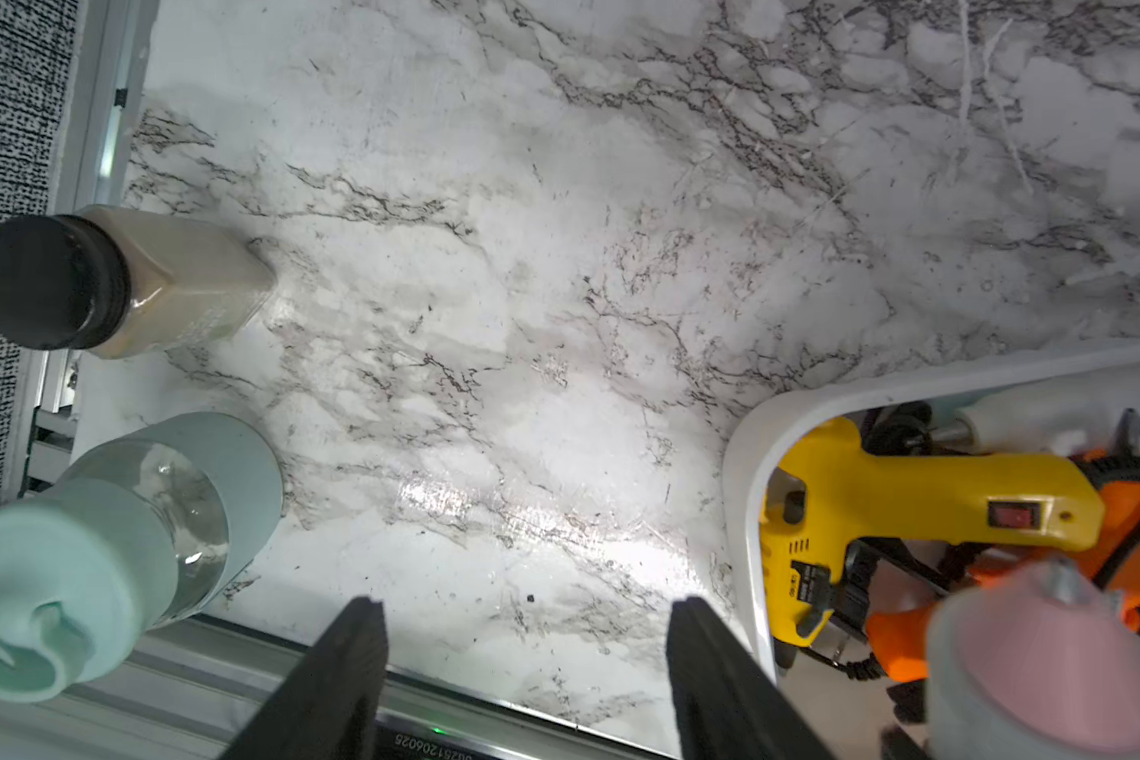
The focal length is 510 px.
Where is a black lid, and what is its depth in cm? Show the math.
Location: (50, 262)
Edges: (52, 216), (52, 348)
Span in the image = 348 - 216 = 132 px
Real span ≈ 4.0 cm
Depth = focal length * real span / span in the image = 510 * 4.0 / 132 = 15.5 cm
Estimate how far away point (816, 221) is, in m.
0.256
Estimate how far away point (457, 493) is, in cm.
27.7
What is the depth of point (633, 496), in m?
0.273
